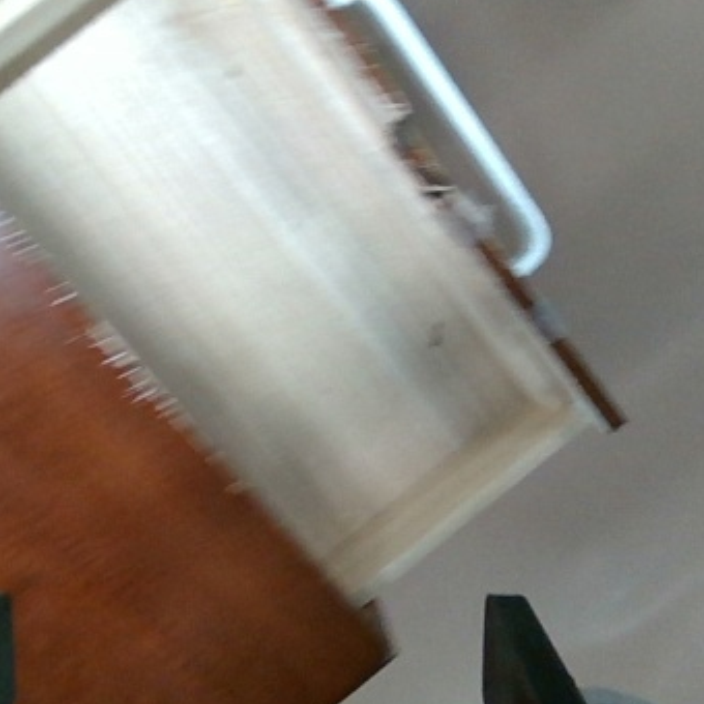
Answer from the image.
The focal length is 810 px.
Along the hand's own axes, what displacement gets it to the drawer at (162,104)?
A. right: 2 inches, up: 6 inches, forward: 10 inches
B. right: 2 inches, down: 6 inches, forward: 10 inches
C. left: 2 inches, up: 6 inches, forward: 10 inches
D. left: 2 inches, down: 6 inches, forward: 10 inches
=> C
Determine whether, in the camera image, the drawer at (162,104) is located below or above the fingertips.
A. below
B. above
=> B
